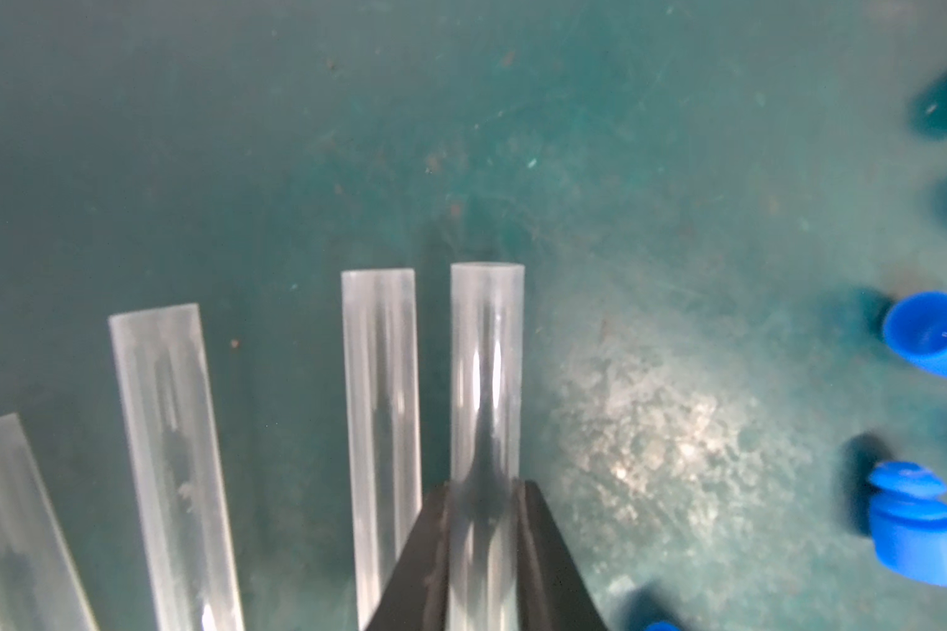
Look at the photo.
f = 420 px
Quick one: gripper-relative move to the test tube at 24,541, all three components, in metres? Format: JSON Use signs: + is right and up and forward. Answer: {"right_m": -0.100, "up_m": 0.000, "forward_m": -0.006}
Along the line the hand is pointing, how far ahead of the fingertips does the bare tube at 376,293 lie, in metres? Format: JSON Answer: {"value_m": 0.019}
Find how much the bare tube at 376,293 is above or below the end effector axis, per the wrist camera. Use metres. Format: JSON Use signs: + is up. Answer: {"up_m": 0.044}
